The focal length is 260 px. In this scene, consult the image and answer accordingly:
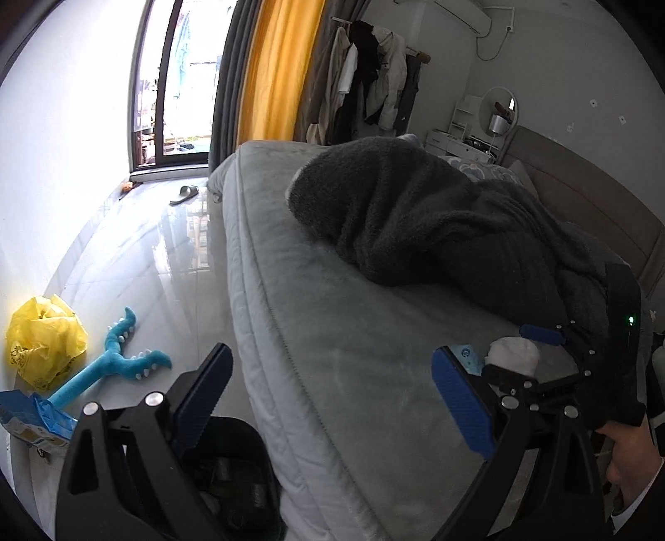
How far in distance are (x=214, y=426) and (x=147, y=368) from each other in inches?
16.73

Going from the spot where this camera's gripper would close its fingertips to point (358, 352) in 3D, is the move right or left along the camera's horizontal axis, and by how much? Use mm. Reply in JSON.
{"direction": "right", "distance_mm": 29}

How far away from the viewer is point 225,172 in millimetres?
1032

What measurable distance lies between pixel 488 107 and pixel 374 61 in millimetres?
1347

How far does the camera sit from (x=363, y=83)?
139.9 cm

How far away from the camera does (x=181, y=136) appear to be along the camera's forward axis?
1.64 meters

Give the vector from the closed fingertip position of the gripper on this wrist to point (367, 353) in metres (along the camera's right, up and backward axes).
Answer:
(0.039, -0.048, -0.130)

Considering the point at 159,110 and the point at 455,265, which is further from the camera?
the point at 159,110

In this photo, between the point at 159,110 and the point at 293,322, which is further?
the point at 159,110

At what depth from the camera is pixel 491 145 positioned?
172.0 cm

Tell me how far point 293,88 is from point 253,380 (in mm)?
1858

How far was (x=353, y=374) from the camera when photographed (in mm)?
238

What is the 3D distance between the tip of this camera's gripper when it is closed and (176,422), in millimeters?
86

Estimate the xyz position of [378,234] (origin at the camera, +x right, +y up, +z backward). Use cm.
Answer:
(6.3, 5.5, -33.0)

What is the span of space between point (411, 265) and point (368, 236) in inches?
2.84

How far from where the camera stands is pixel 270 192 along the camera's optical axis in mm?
547

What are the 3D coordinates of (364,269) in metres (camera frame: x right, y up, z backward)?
(0.048, 0.010, -0.359)

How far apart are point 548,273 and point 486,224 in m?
0.20

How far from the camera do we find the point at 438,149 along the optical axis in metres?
2.06

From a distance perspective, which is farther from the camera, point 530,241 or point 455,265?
point 530,241

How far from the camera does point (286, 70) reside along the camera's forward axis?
133.0 centimetres

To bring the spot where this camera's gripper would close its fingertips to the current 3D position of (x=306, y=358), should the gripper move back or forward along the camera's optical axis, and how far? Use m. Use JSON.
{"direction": "forward", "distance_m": 0.124}

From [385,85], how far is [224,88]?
115.2cm

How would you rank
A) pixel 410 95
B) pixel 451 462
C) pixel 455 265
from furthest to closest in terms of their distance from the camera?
pixel 410 95 → pixel 455 265 → pixel 451 462

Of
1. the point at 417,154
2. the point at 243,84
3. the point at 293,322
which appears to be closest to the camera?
the point at 293,322

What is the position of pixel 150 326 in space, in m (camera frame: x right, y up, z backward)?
(-0.599, -0.165, -0.681)

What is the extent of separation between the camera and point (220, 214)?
129.9 cm
